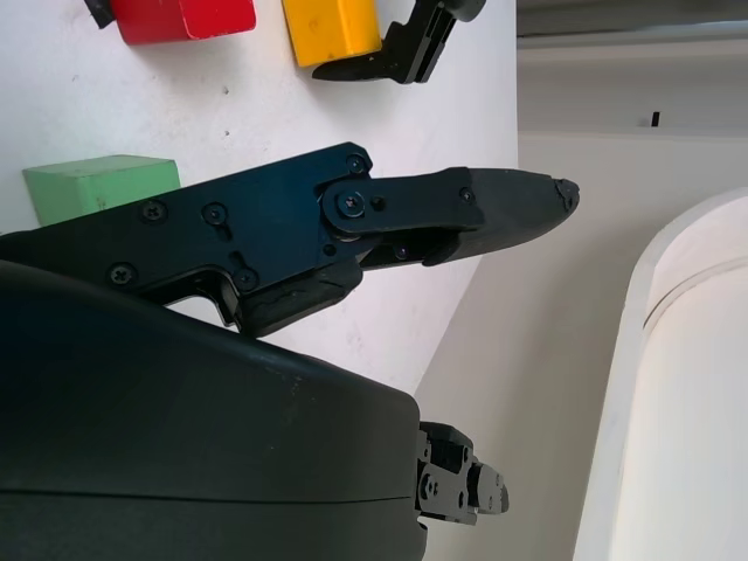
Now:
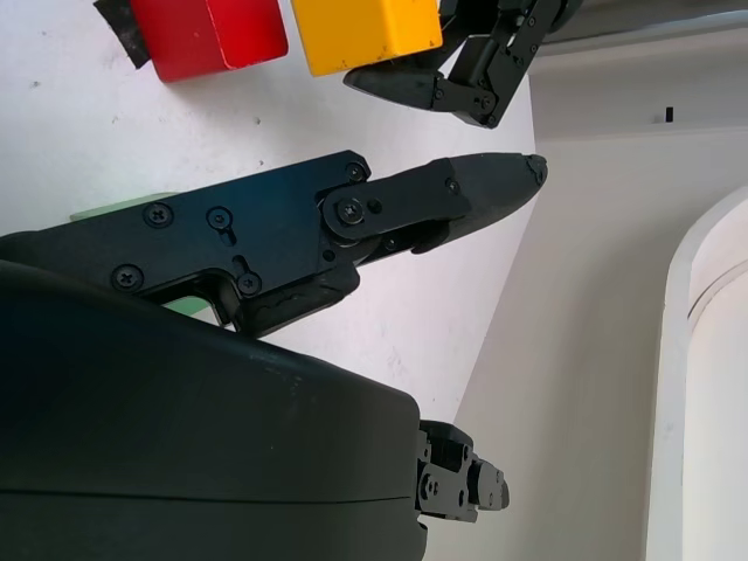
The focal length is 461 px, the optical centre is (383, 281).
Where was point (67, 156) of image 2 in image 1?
[22, 109]
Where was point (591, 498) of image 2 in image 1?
[538, 482]
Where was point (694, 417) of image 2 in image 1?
[641, 413]
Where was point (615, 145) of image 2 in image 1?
[600, 144]
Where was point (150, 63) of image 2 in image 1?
[114, 24]
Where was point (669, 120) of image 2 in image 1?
[654, 125]
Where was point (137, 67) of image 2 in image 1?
[100, 27]
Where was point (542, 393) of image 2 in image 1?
[503, 380]
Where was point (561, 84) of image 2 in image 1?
[556, 78]
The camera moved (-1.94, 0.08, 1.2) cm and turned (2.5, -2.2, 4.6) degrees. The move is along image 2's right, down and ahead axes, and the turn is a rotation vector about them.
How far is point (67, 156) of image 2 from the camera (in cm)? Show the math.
Same point in image 1: (22, 109)
Lens distortion: small
Without the rotation = (22, 109) rotated by (-2.5, 2.2, -4.6) degrees = (43, 163)
Disparity in x = 43 - 67 = -24 px
Pixels from centre = 43 - 383 = -340 px
Depth = (focal length * move right - pixels from centre * move ahead) / disparity = (461 * (-1.94) - (-340) * 1.2) / (-24) = (-894.34 - (-408)) / (-24) = -486.34 / (-24) = 20.3 cm
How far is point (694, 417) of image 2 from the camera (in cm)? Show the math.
Same point in image 1: (641, 413)
Lens distortion: small
Without the rotation = (641, 413) rotated by (-2.5, 2.2, -4.6) degrees = (679, 416)
Disparity in x = 679 - 694 = -15 px
Pixels from centre = 679 - 383 = 296 px
Depth = (focal length * move right - pixels from centre * move ahead) / disparity = (461 * (-1.94) - 296 * 1.2) / (-15) = (-894.34 - 355.2) / (-15) = -1249.54 / (-15) = 83.3 cm
